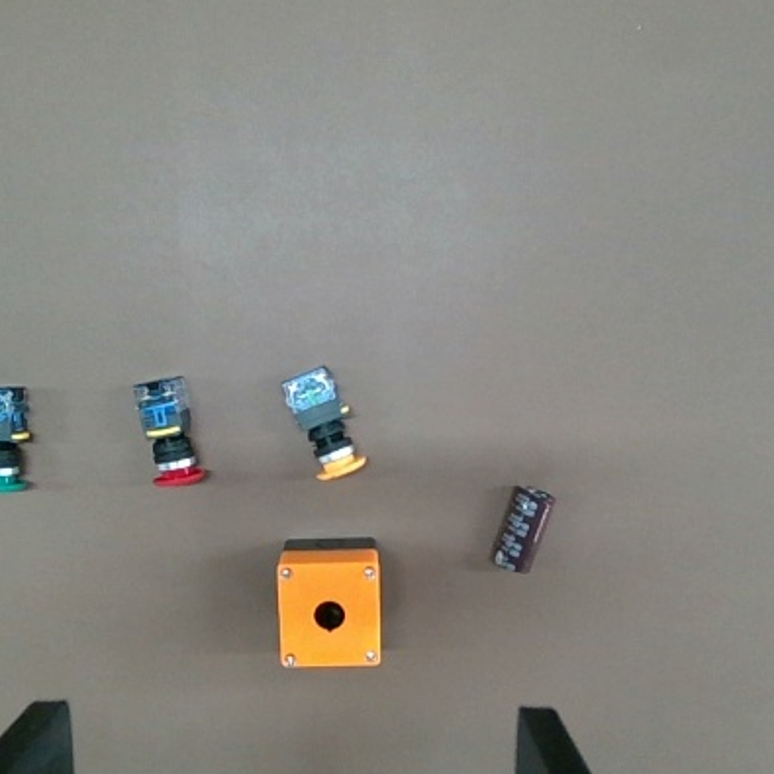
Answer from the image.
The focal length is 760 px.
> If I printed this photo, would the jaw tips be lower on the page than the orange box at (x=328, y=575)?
yes
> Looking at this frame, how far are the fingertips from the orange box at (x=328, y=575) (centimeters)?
37.4cm
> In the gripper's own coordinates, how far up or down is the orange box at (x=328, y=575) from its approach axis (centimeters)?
7.2cm down
